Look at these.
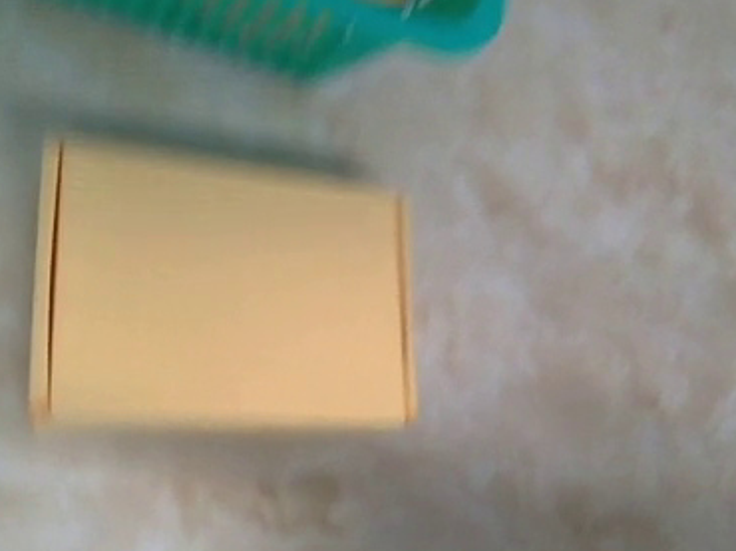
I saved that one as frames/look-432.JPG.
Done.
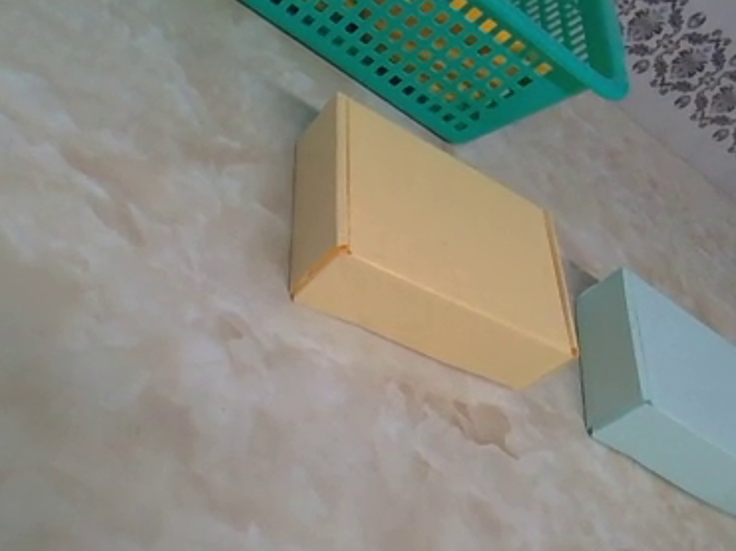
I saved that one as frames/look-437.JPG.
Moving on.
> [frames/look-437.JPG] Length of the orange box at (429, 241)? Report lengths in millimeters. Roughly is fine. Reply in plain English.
I'd put the orange box at (429, 241) at 160 millimetres.
